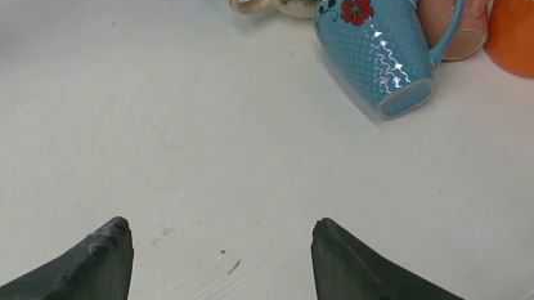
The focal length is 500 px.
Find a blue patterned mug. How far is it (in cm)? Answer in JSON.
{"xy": [367, 23], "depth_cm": 39.6}
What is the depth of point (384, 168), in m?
0.41
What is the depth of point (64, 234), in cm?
44.1
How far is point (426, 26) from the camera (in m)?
0.42
